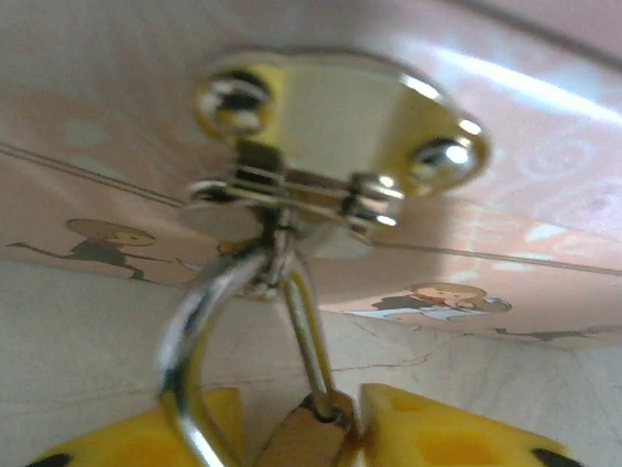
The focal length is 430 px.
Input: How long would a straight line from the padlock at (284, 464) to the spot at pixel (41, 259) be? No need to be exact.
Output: 6 centimeters
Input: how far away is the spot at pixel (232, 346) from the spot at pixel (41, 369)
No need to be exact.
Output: 4 centimeters
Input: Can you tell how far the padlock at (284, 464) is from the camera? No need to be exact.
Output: 8 centimeters
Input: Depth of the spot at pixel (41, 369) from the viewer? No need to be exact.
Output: 8 centimeters
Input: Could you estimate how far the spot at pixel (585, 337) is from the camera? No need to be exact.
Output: 12 centimeters
